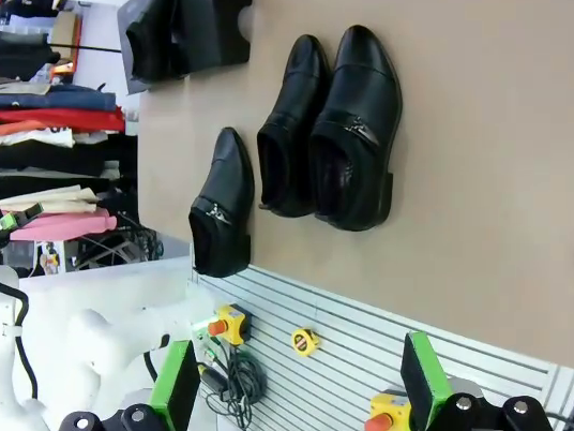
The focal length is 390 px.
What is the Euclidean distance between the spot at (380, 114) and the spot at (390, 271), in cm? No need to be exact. That's roughly 21 centimeters.
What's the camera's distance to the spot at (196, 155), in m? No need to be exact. Roughly 0.84 meters.
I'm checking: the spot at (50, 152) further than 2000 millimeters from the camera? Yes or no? no
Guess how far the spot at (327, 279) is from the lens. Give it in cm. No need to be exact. Maybe 59 centimeters.
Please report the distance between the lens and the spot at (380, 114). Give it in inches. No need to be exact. Somewhere near 18 inches.
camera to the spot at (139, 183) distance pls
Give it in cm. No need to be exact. Looks like 108 centimeters.
